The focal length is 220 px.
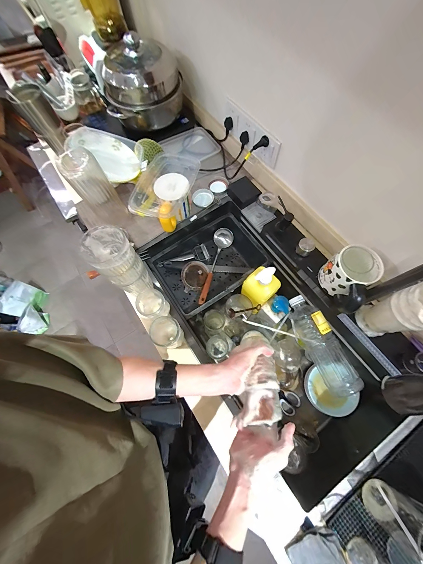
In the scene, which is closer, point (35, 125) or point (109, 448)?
point (109, 448)

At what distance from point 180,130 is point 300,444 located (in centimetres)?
102.2

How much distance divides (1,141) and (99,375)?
149.4 centimetres

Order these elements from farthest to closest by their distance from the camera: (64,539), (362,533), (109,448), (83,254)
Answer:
(362,533) → (83,254) → (109,448) → (64,539)

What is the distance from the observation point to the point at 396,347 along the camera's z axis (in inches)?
20.84

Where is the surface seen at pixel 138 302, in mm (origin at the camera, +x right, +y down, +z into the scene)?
(-167, 48, 495)

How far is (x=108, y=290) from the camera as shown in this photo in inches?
54.41

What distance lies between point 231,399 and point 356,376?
0.296 meters

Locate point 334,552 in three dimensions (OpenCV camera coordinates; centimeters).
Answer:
(23.2, 50.9, 40.6)

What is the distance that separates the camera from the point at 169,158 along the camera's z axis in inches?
23.93

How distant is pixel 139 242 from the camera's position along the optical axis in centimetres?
62.4

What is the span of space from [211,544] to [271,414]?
17.9cm

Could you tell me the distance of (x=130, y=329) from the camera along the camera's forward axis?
135.4 cm

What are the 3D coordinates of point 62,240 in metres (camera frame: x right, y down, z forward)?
(-1.030, -0.290, 1.491)

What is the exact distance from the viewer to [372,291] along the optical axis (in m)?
0.462

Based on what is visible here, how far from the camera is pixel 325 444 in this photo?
1.873 feet

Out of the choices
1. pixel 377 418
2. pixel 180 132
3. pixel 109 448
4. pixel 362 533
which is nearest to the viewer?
pixel 109 448

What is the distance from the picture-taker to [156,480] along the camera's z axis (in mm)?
309

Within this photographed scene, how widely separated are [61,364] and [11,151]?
1496 millimetres

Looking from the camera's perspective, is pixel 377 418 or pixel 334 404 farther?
pixel 334 404

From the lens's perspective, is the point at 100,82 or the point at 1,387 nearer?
the point at 1,387

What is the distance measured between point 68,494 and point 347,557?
1.776ft

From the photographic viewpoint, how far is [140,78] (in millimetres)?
578
